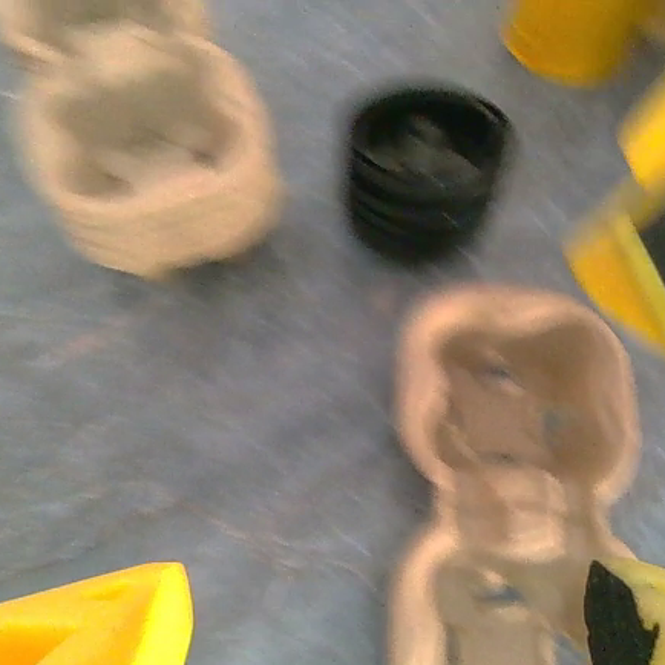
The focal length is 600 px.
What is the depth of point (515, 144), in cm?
40.2
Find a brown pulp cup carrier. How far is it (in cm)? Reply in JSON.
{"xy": [144, 134], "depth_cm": 32.1}
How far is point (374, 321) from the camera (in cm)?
33.5
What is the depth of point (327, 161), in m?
0.387
